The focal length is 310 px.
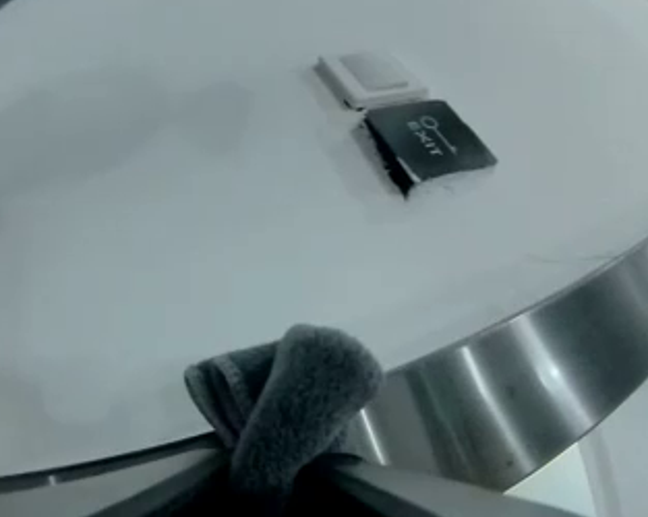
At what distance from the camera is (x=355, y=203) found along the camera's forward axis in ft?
0.766

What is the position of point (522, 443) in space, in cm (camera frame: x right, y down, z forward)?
(10.4, 8.9, 13.2)

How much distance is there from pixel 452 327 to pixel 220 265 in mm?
157

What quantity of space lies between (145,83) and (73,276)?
0.802 feet

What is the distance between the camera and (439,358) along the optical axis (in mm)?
150

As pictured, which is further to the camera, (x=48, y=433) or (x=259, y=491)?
(x=48, y=433)

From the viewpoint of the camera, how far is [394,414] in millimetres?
135

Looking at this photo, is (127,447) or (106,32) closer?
(127,447)

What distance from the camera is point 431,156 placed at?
0.250 meters

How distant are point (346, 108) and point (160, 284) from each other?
8.92 inches

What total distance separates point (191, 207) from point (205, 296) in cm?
7.6

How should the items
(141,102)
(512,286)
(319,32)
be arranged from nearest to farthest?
(512,286)
(141,102)
(319,32)

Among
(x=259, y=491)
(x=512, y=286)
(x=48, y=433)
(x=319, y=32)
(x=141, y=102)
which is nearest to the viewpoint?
(x=259, y=491)

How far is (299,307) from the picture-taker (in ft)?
0.633

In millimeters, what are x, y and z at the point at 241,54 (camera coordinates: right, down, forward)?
(-88, -241, 327)

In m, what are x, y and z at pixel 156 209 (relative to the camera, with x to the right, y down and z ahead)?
(-0.130, -0.041, 0.221)

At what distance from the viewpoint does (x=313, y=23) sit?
368 mm

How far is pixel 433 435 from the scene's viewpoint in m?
0.132

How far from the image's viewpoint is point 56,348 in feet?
0.534

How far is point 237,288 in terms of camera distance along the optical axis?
0.642ft

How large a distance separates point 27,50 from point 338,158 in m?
0.660

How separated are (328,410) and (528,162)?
0.303m

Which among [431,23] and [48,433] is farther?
[431,23]
